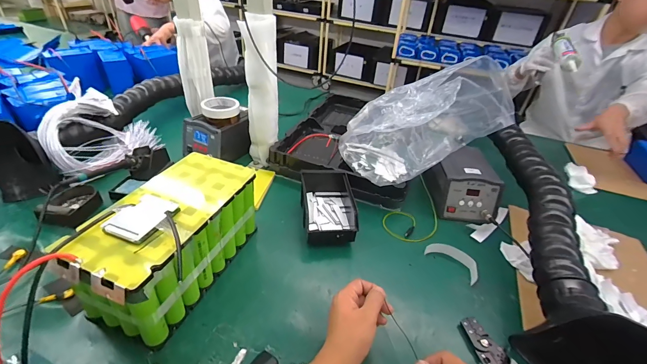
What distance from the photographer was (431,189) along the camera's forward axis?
2.553 feet

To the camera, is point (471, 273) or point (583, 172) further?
point (583, 172)

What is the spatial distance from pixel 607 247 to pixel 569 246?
0.771ft

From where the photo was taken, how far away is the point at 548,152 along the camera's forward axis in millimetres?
1017

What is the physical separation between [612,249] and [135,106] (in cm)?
123.1

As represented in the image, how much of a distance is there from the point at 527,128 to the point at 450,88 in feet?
4.037

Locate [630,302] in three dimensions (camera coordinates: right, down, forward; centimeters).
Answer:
(55.1, 21.6, 55.5)

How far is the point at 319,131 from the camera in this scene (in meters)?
0.941

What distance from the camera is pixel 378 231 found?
65.6cm

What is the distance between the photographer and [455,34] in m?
2.341

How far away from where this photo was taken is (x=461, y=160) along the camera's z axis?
2.472 feet

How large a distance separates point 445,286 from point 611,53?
1382 mm

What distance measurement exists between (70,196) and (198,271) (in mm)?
398

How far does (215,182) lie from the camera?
52.4cm

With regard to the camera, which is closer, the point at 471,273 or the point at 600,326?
the point at 600,326

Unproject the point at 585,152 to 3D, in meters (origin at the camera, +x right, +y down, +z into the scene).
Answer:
(0.925, -0.103, 1.093)

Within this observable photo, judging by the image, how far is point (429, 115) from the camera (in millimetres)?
604

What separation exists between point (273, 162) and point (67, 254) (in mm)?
462

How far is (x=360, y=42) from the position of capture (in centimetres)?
269.3

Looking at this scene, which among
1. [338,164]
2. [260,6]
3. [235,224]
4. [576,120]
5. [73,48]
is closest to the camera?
[235,224]

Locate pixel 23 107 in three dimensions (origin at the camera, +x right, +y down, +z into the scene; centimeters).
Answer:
(-69.0, -17.1, 71.1)

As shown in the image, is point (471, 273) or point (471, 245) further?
point (471, 245)

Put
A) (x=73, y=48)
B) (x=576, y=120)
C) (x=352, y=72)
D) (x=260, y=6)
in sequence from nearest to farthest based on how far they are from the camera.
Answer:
1. (x=260, y=6)
2. (x=73, y=48)
3. (x=576, y=120)
4. (x=352, y=72)
